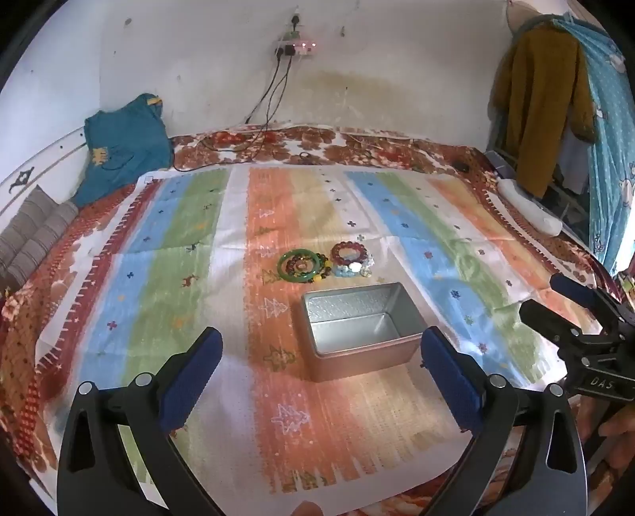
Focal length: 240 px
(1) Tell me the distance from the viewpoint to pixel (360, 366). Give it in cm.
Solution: Roughly 26.5 centimeters from the viewpoint.
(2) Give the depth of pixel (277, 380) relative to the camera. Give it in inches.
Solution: Looks like 10.3 inches.
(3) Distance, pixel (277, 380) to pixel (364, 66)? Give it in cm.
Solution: Around 116.1 centimeters, point to point.
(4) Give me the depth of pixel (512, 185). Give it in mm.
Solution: Close to 849 millimeters.
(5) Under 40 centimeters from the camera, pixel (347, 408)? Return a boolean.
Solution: true
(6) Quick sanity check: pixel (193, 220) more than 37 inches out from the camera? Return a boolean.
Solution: false
